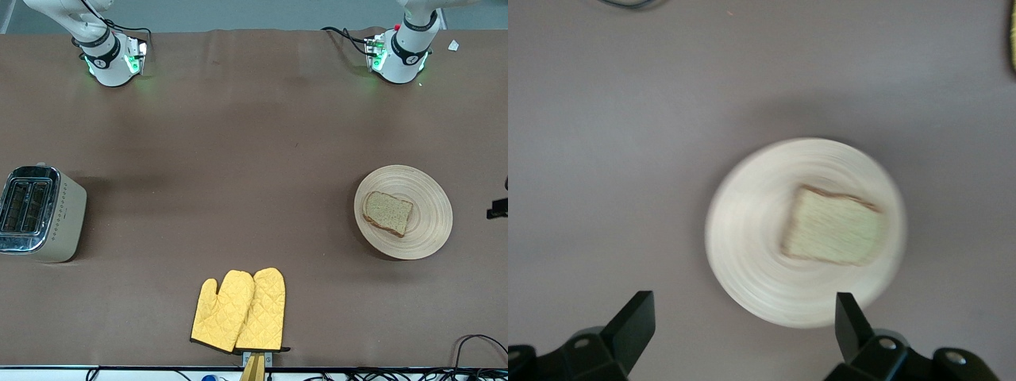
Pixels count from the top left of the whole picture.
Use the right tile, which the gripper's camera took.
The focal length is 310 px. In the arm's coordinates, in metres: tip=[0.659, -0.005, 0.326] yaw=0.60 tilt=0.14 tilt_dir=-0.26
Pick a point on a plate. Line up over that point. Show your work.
Plate: pixel (746, 255)
Spot straight below the gripper: (738, 197)
Error right in the image ~ 0.008 m
Error up in the image ~ -0.094 m
Image right, in the arm's axes = (cos(yaw), sin(yaw)) = (cos(0.60), sin(0.60)) = (0.825, 0.565)
Image up, in the arm's axes = (-sin(yaw), cos(yaw)) = (-0.565, 0.825)
Move = error right * image right + error up * image up = 0.008 * (0.825, 0.565) + (-0.094) * (-0.565, 0.825) = (0.060, -0.073) m
Target = tip + move = (0.659, -0.005) + (0.060, -0.073) = (0.719, -0.078) m
Length of the move = sqrt(0.060**2 + (-0.073)**2) = 0.094 m
Lined up before the move (within 0.02 m)? 0.094 >= 0.02, so no
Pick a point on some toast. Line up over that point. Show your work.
Toast: pixel (833, 236)
Spot straight below the gripper: (738, 197)
Error right in the image ~ 0.144 m
Error up in the image ~ -0.068 m
Image right, in the arm's axes = (cos(yaw), sin(yaw)) = (cos(0.60), sin(0.60)) = (0.825, 0.565)
Image up, in the arm's axes = (-sin(yaw), cos(yaw)) = (-0.565, 0.825)
Move = error right * image right + error up * image up = 0.144 * (0.825, 0.565) + (-0.068) * (-0.565, 0.825) = (0.157, 0.025) m
Target = tip + move = (0.659, -0.005) + (0.157, 0.025) = (0.816, 0.020) m
Length of the move = sqrt(0.157**2 + 0.025**2) = 0.159 m
Lined up before the move (within 0.02 m)? 0.159 >= 0.02, so no
